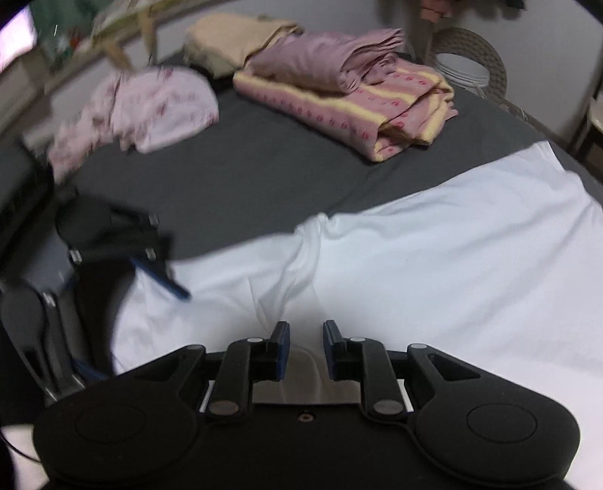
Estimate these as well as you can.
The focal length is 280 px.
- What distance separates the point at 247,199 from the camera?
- 24.6 cm
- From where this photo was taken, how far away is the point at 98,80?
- 46.3 cm
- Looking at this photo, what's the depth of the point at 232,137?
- 30.3 cm
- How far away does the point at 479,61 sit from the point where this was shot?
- 89.2 cm
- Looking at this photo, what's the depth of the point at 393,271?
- 18.9 cm
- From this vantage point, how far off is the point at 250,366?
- 8.2 cm
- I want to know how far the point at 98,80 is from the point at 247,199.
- 68.9 cm
